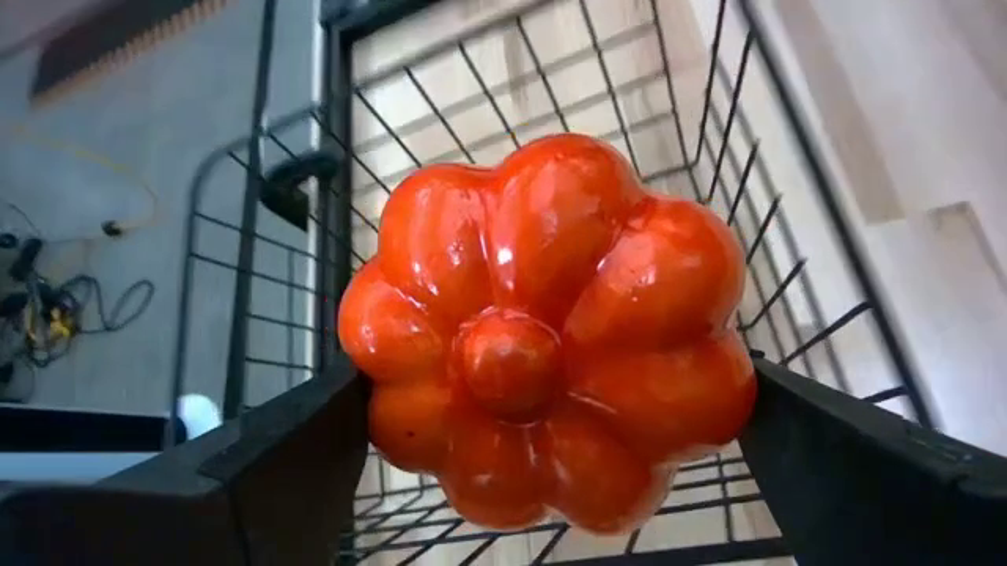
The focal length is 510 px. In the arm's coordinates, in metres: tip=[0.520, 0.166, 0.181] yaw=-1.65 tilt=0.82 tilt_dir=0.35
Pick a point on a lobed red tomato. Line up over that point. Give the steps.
Lobed red tomato: at (543, 321)
Going straight down, the gripper lands at: (555, 377)
Gap right in the image: about 0.007 m, after correcting for the viewing angle (in raw pixels, the point is left of the landing spot)
Gap up in the image: about 0.005 m
Image right, in the arm's axes = (cos(yaw), sin(yaw)) = (cos(-1.65), sin(-1.65)) = (-0.079, -0.997)
Image up, in the arm's axes = (-sin(yaw), cos(yaw)) = (0.997, -0.079)
Move = gap right * image right + gap up * image up = 0.007 * (-0.079, -0.997) + 0.005 * (0.997, -0.079) = (0.004, -0.007) m
Goal = tip + move = (0.520, 0.166) + (0.004, -0.007) = (0.524, 0.159) m
Length of the move = sqrt(0.004^2 + (-0.007)^2) = 0.008 m
Already lined up (within 0.02 m)? 0.008 < 0.02, so yes
